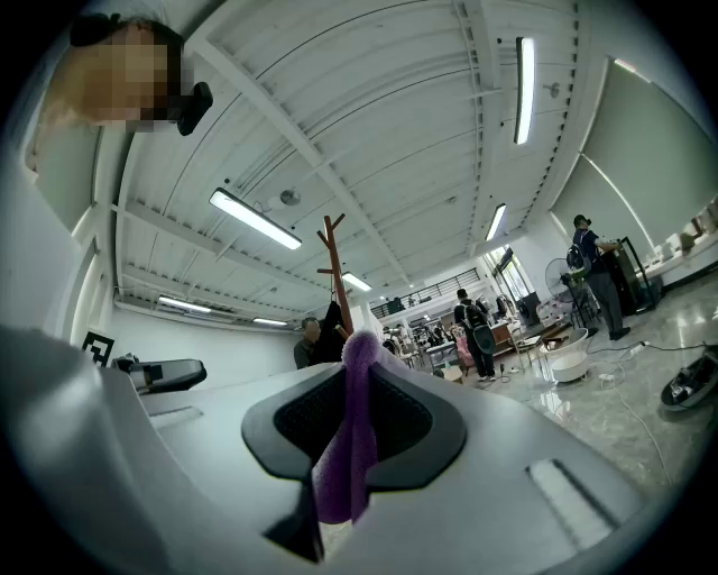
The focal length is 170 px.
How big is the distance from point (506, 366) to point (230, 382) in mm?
6228

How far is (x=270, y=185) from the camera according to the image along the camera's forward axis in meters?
1.598

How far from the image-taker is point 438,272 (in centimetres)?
425.3

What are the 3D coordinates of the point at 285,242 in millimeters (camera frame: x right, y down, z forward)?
(-921, -485, 2001)

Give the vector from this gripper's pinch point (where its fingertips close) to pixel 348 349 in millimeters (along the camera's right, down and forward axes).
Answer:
(0, -8, -2)

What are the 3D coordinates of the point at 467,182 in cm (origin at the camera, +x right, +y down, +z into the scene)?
(162.0, -147.1, 207.9)

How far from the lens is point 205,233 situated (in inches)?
72.09

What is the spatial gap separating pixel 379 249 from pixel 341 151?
2075mm

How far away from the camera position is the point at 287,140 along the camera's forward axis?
123.5cm

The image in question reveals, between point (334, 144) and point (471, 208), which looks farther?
point (471, 208)

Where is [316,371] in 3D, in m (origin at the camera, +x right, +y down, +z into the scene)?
(-0.025, 0.053, 0.091)

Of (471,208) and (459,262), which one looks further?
(459,262)

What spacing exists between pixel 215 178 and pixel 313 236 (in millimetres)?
1499

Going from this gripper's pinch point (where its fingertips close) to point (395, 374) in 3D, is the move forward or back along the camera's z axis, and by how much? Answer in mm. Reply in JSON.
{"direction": "back", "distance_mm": 22}

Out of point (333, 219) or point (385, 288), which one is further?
point (385, 288)

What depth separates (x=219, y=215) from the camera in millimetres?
1682

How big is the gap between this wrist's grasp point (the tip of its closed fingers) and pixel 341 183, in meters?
1.934

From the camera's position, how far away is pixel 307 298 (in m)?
4.506

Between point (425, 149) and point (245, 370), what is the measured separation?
19.879ft

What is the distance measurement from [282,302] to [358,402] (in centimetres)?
488.5

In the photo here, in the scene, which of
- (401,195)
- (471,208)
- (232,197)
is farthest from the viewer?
(471,208)

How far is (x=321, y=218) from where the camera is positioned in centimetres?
221.1

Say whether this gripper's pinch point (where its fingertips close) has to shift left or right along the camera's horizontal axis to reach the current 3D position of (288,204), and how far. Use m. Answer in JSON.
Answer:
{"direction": "left", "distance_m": 0.677}

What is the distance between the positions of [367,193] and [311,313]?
4.306m

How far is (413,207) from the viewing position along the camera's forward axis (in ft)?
7.811

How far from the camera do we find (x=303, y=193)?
1793 mm

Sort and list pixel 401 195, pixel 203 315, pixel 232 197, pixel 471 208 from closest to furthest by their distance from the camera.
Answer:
1. pixel 232 197
2. pixel 401 195
3. pixel 471 208
4. pixel 203 315
